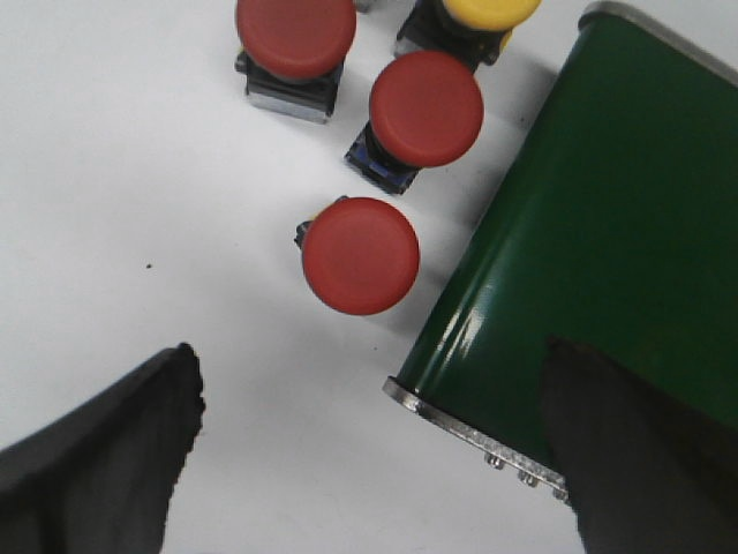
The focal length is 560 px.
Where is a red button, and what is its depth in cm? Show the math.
Pixel: (360, 247)
Edges: (302, 256), (419, 256)
Span in pixels = 419 − 302 = 117 px
Physical span ≈ 3.9 cm
Distance = focal length × physical span ÷ span in pixels = 560 × 3.9 ÷ 117 = 18.7 cm
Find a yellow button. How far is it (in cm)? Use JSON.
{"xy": [492, 20], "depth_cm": 19.1}
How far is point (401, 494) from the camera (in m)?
0.262
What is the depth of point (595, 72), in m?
0.206
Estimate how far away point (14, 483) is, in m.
0.064
